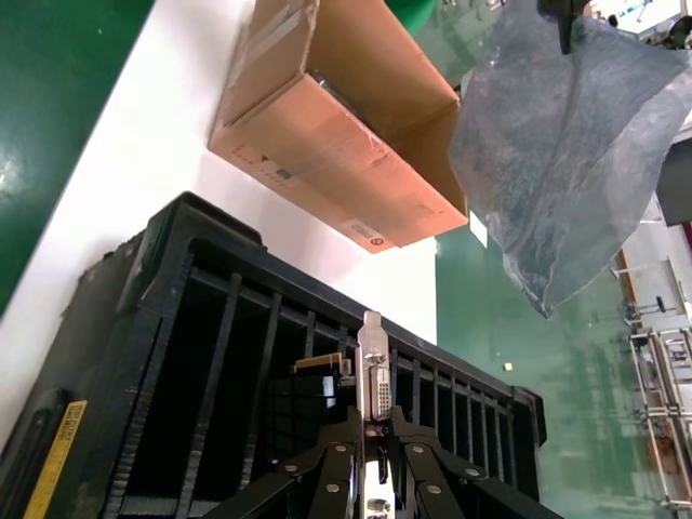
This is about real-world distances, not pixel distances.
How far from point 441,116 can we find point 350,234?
10.51 inches

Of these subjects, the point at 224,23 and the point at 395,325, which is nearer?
the point at 395,325

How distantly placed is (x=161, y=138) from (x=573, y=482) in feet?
12.012

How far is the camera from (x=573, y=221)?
0.806ft

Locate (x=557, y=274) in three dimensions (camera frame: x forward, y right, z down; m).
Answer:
(0.262, 0.130, 0.007)

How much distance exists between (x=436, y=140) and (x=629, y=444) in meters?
5.241

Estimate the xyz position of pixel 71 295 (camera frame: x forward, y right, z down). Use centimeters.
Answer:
(34.8, -22.9, 2.8)

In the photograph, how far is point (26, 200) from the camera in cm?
95.2

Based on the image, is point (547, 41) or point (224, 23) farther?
point (224, 23)

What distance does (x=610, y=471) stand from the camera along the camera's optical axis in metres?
3.805

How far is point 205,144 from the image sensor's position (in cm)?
49.0

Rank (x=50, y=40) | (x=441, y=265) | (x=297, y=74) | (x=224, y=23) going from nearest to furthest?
(x=297, y=74)
(x=224, y=23)
(x=50, y=40)
(x=441, y=265)

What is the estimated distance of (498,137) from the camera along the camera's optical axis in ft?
1.078

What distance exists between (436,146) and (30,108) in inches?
38.63

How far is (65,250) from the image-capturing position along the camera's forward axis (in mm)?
352

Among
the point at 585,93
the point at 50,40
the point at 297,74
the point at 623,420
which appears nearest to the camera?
the point at 585,93

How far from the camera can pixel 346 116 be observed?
42.7 centimetres

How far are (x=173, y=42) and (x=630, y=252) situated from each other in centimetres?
731.6

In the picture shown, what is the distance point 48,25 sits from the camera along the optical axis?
109.1 cm

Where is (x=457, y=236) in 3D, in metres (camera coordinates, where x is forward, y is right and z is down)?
(2.659, 0.687, -0.162)

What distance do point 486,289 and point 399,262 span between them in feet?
7.214

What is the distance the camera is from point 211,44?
21.14 inches

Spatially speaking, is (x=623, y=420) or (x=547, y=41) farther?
(x=623, y=420)
